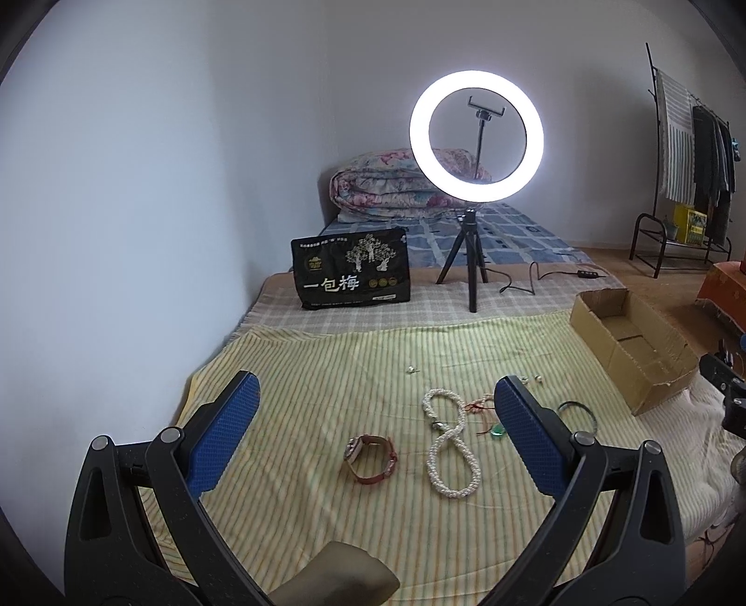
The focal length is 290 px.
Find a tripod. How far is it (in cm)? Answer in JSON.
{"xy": [475, 257], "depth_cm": 54.9}
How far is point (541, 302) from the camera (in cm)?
54.3
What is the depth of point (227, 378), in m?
0.399
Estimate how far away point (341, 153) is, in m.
1.576
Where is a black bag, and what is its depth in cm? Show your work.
Position in the image: (363, 268)
Edges: (294, 274), (408, 264)
Apparent size = √((408 − 294)² + (274 − 264)²) = 114 px
Actual size ≈ 23.1 cm
Distance from the camera = focal length × actual size ÷ apparent size = 290 × 23.1 ÷ 114 = 58.8 cm
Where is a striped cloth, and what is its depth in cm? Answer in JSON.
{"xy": [286, 497], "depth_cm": 24.0}
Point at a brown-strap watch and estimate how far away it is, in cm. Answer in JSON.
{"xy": [355, 444], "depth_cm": 28.7}
